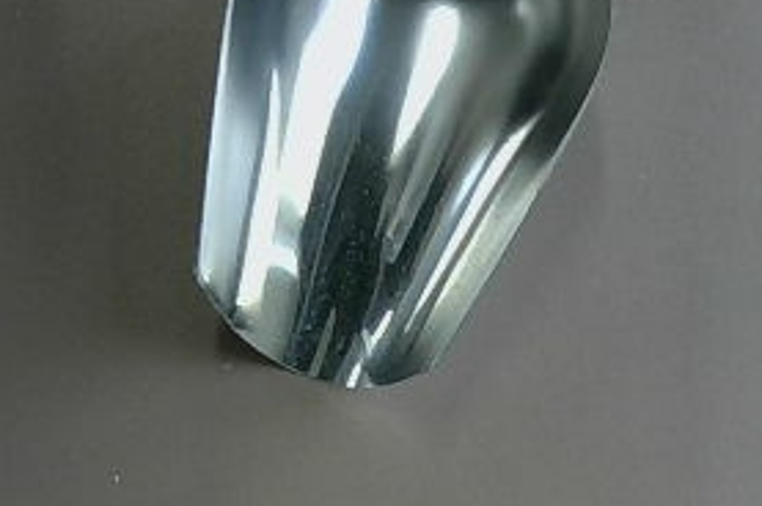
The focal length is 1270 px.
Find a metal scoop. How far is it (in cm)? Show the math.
Pixel: (394, 89)
Endpoints: (218, 53), (583, 105)
Apparent size = sqrt((583 - 218)^2 + (105 - 53)^2) = 369 px
Real size ≈ 9.4 cm
Distance = focal length * real size / apparent size = 1270 * 9.4 / 369 = 32.4 cm
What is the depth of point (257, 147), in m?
0.328
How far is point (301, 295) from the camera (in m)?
0.338
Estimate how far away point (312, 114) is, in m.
0.330
